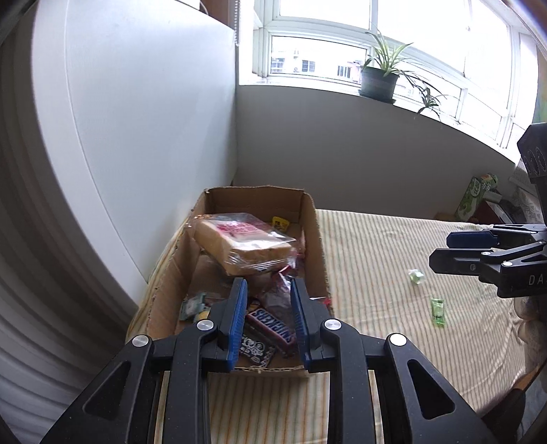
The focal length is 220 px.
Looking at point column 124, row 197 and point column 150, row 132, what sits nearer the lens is point column 124, row 197.
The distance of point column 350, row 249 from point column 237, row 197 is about twenty centimetres.
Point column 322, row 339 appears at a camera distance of seven centimetres.
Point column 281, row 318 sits twenty centimetres from the camera.
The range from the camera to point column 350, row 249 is thirty-three centimetres.
